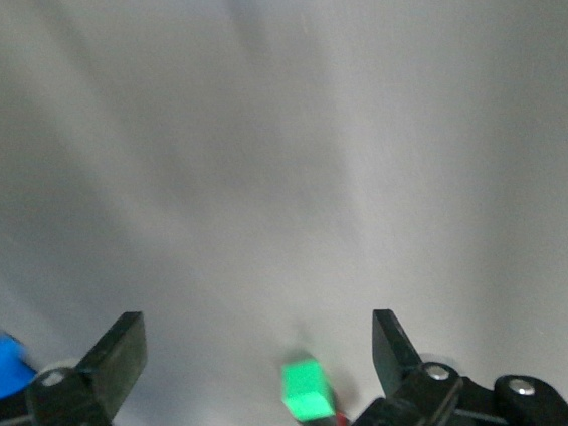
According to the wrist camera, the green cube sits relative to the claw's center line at 14.1 cm down.
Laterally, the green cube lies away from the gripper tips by 3.0 cm to the right.
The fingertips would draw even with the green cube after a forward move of 17.2 cm.
